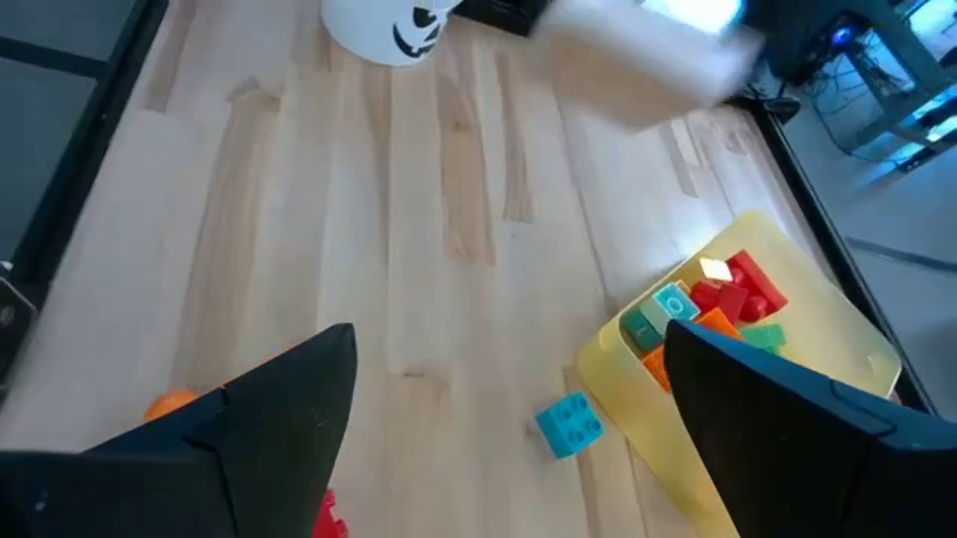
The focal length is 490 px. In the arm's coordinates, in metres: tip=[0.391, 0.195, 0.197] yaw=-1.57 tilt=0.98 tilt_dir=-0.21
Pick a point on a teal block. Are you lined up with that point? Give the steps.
Teal block: at (669, 305)
Where the gripper would land if lowered vertically: (382, 494)
Error right in the image ≈ 0.201 m
Error up in the image ≈ 0.140 m
Image right, in the arm's axes = (cos(yaw), sin(yaw)) = (cos(-1.57), sin(-1.57)) = (0.001, -1.000)
Image up, in the arm's axes = (-sin(yaw), cos(yaw)) = (1.000, 0.001)
Move = error right × image right + error up × image up = 0.201 × (0.001, -1.000) + 0.140 × (1.000, 0.001) = (0.140, -0.201) m
Target = tip + move = (0.391, 0.195) + (0.140, -0.201) = (0.531, -0.006) m
Distance to move = √(0.140² + (-0.201)²) = 0.245 m
Lined up (within 0.02 m)? 0.245 ≥ 0.02, so no
